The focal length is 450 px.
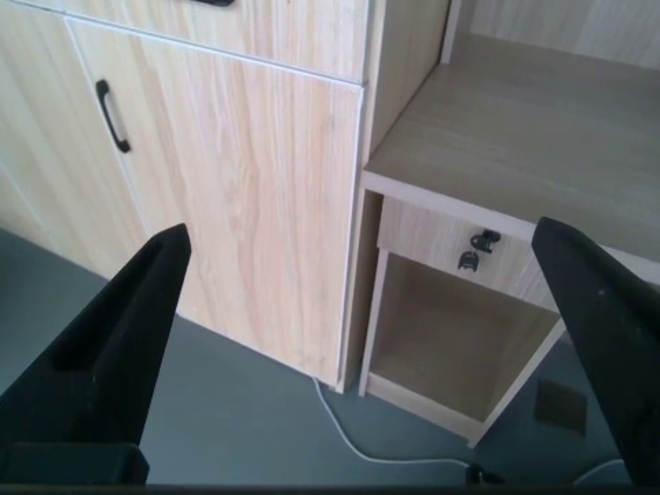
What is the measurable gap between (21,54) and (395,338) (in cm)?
84.9

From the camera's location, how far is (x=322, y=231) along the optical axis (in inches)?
26.34

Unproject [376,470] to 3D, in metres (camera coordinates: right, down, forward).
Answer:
(0.096, 0.468, 0.960)

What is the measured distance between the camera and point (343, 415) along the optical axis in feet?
3.371

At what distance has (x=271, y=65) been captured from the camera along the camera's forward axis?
521 millimetres

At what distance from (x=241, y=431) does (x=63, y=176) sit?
642 millimetres

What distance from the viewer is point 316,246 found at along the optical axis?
0.696 m

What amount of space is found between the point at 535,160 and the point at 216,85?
40.8 cm

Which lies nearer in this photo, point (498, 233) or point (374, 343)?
point (498, 233)

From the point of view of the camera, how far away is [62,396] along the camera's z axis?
0.077 metres

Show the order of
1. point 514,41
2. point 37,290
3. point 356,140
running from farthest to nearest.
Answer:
point 37,290, point 514,41, point 356,140

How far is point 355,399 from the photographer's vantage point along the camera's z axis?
105.1 centimetres

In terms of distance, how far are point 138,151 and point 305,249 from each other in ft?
1.022

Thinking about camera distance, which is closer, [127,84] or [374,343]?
[127,84]

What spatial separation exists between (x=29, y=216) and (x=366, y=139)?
0.953 m

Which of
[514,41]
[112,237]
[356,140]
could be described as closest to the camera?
[356,140]

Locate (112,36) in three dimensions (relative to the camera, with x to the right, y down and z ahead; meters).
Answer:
(-0.280, -0.271, 0.592)

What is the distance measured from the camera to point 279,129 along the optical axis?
577mm

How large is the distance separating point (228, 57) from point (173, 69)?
0.094 metres

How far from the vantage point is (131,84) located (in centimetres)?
63.5

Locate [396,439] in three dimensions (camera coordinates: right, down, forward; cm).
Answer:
(14.4, 41.9, 100.2)

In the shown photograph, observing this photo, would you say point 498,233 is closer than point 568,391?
Yes

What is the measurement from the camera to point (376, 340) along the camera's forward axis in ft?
2.900
